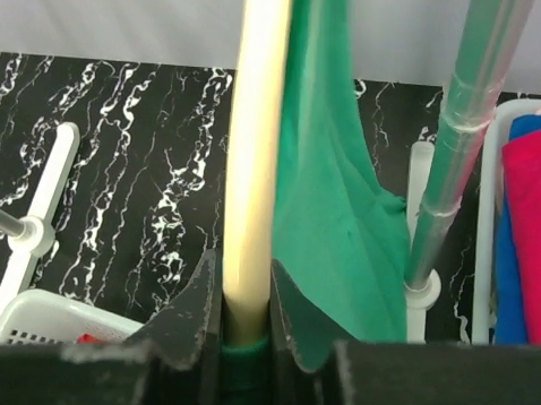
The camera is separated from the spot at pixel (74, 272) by 0.605 meters.
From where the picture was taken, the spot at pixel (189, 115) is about 0.683 meters away.
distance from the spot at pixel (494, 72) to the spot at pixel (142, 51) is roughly 0.648 meters
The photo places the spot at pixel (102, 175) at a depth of 0.663 meters.
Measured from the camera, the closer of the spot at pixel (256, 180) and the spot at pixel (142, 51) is the spot at pixel (256, 180).
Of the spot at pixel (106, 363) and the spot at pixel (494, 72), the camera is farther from the spot at pixel (494, 72).
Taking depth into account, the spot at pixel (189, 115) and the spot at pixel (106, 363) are 0.675 meters apart.
